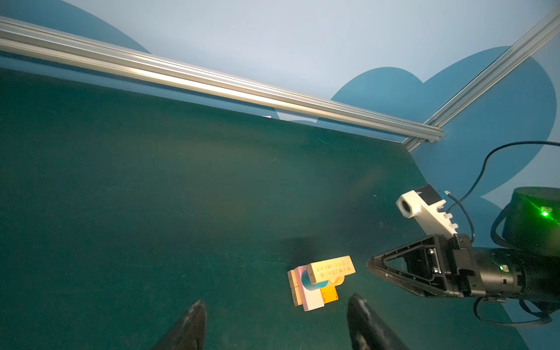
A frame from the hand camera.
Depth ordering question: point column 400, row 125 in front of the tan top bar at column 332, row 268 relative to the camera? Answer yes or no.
No
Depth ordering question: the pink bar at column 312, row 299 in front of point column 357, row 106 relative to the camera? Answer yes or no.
Yes
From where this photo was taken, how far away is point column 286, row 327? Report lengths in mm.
About 291mm
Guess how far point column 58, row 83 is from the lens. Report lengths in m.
About 0.340m
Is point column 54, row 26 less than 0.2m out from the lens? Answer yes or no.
No
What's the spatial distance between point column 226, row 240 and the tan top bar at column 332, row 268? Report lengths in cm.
About 16.9cm
